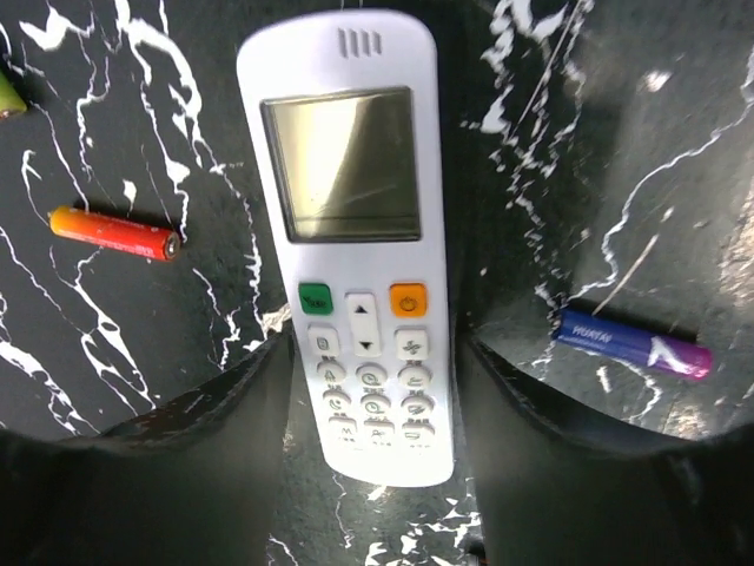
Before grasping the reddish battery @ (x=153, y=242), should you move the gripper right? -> No
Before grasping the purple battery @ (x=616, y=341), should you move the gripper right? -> Yes
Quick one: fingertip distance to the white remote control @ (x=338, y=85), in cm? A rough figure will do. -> 8
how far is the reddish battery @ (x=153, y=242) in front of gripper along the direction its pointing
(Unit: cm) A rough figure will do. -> 3
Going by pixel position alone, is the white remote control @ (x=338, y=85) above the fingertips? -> Yes
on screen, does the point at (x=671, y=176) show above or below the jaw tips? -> Above
